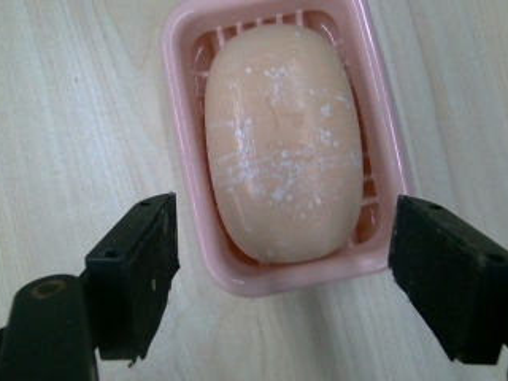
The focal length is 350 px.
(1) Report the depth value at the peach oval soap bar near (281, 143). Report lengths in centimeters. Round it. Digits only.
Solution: 12
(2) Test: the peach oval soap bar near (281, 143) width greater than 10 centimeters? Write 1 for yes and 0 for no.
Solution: 0
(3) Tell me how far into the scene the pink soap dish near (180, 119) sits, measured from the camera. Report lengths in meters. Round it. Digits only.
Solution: 0.14
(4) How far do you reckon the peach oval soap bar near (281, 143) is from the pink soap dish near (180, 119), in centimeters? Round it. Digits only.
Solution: 4
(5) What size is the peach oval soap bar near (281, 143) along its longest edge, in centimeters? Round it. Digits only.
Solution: 9
